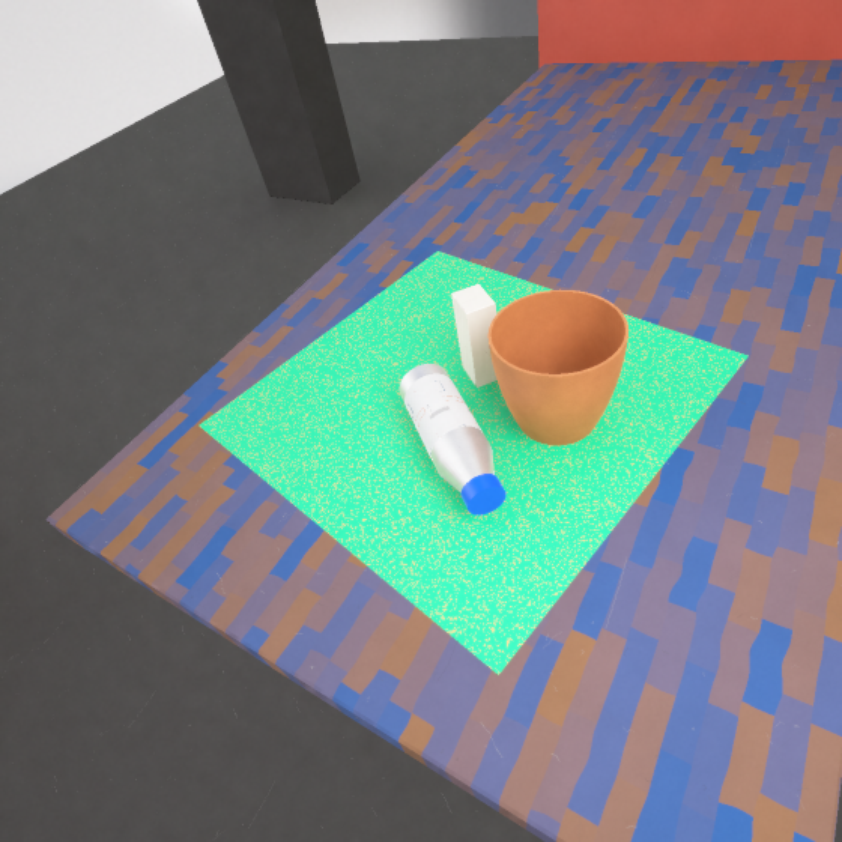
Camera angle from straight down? 44 deg
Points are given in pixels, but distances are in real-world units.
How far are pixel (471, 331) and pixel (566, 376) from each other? 12 cm
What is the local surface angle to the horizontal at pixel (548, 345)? 79 deg
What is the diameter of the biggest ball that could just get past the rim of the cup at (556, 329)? 10 cm
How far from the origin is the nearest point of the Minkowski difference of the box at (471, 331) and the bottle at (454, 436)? 2 cm
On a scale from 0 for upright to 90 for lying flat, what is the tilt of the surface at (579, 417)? 12 deg
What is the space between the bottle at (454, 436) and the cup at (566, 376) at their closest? 3 cm
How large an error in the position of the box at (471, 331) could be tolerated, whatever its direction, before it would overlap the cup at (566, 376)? 2 cm
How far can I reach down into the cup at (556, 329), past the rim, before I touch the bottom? 9 cm
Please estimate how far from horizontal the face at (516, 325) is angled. 85 deg
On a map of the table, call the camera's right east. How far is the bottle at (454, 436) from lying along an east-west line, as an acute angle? 71 deg
